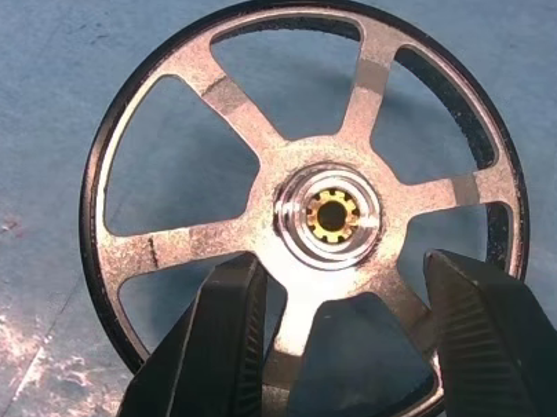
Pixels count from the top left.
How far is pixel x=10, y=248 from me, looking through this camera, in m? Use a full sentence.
The distance from the camera to pixel x=10, y=248 is 0.141 m.
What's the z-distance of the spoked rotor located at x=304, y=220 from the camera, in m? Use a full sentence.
In this image, the depth of the spoked rotor located at x=304, y=220 is roughly 0.101 m.
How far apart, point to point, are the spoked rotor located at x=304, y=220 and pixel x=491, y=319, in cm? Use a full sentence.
From the spoked rotor located at x=304, y=220 to pixel x=491, y=319 it is 3.9 cm.
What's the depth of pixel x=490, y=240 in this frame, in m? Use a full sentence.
The camera sees pixel x=490, y=240 at a depth of 0.113 m.
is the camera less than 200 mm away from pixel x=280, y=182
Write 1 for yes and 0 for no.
1
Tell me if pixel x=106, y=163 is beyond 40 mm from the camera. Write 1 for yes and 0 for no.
1
